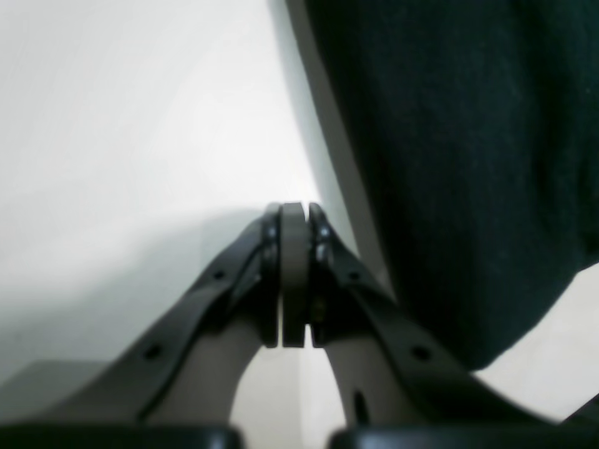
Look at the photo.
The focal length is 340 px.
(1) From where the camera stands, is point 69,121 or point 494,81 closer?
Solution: Point 69,121.
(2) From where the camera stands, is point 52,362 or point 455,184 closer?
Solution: Point 52,362.
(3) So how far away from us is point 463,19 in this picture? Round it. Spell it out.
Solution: Fifteen centimetres.
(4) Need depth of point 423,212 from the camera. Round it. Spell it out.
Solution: Fourteen centimetres.
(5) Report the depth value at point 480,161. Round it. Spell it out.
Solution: Fifteen centimetres.
